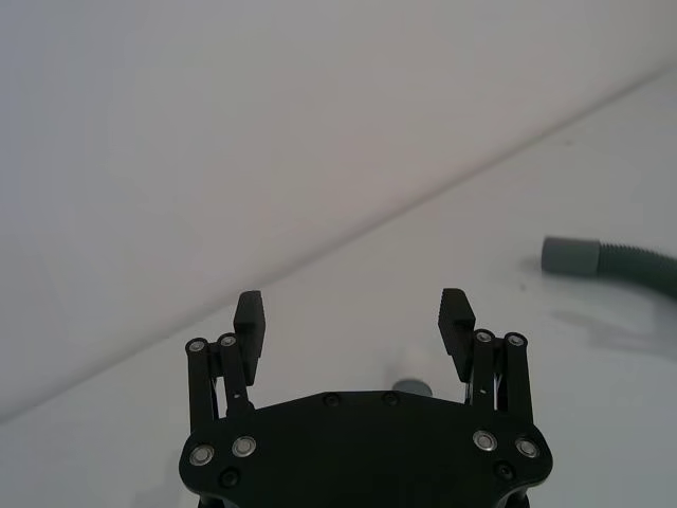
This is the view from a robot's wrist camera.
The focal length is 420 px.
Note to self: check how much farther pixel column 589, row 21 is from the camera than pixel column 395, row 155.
about 4.2 in
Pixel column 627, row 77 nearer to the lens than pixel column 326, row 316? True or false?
false
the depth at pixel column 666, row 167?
about 17.7 in
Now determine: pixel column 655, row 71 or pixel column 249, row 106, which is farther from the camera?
pixel column 655, row 71
